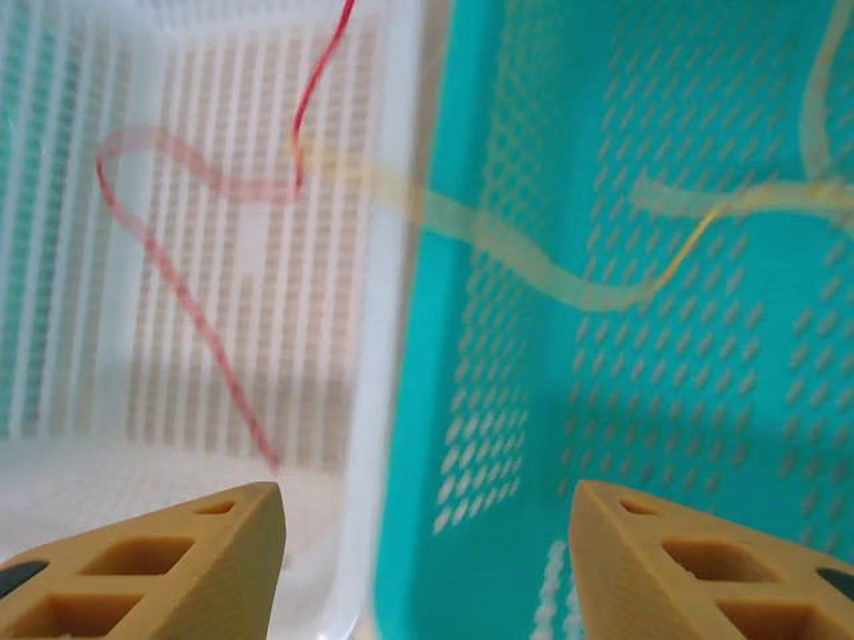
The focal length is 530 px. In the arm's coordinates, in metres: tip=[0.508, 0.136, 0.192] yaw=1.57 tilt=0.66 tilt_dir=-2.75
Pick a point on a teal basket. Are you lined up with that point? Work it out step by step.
Teal basket: pixel (703, 396)
Going straight down, the gripper lands at: (527, 433)
Error right in the image: about 0.077 m
Error up in the image: about 0.016 m
Image right, in the arm's axes = (cos(yaw), sin(yaw)) = (cos(1.57), sin(1.57)) = (0.001, 1.000)
Image up, in the arm's axes = (-sin(yaw), cos(yaw)) = (-1.000, 0.001)
Move = error right * image right + error up * image up = 0.077 * (0.001, 1.000) + 0.016 * (-1.000, 0.001) = (-0.016, 0.077) m
New position = tip + move = (0.508, 0.136) + (-0.016, 0.077) = (0.492, 0.213) m
Distance to move = sqrt((-0.016)^2 + 0.077^2) = 0.079 m
Lined up (within 0.02 m)? 0.079 >= 0.02, so no
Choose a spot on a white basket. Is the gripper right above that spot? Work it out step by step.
White basket: pixel (123, 426)
Going straight down, the gripper lands at: (527, 433)
Error right in the image: about -0.256 m
Error up in the image: about -0.003 m
Image right, in the arm's axes = (cos(yaw), sin(yaw)) = (cos(1.57), sin(1.57)) = (0.001, 1.000)
Image up, in the arm's axes = (-sin(yaw), cos(yaw)) = (-1.000, 0.001)
Move = error right * image right + error up * image up = -0.256 * (0.001, 1.000) + (-0.003) * (-1.000, 0.001) = (0.003, -0.256) m
New position = tip + move = (0.508, 0.136) + (0.003, -0.256) = (0.511, -0.120) m
Distance to move = sqrt(0.003^2 + (-0.256)^2) = 0.256 m
Lined up (within 0.02 m)? 0.256 >= 0.02, so no
